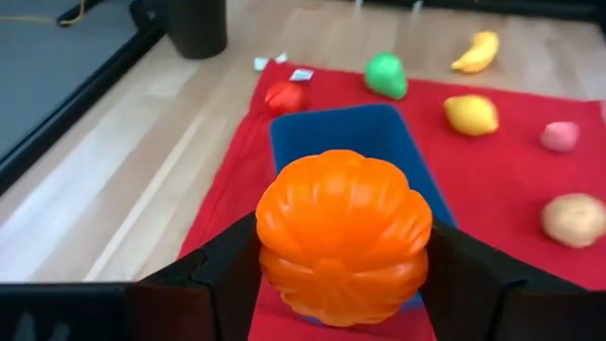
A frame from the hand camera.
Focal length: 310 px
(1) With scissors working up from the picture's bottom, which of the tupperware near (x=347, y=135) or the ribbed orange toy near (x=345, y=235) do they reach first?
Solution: The ribbed orange toy
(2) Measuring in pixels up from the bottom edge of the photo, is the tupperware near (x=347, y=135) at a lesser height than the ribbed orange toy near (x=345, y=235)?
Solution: No
